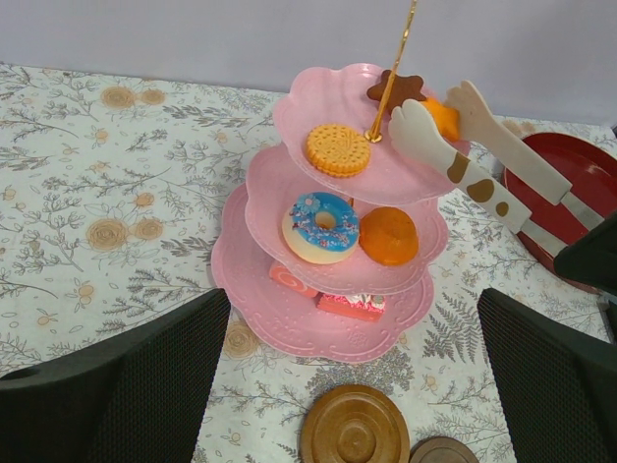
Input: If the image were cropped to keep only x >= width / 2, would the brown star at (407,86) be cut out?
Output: no
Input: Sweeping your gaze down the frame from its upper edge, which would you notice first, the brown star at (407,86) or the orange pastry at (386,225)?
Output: the brown star
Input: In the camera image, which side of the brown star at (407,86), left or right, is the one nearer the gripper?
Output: left
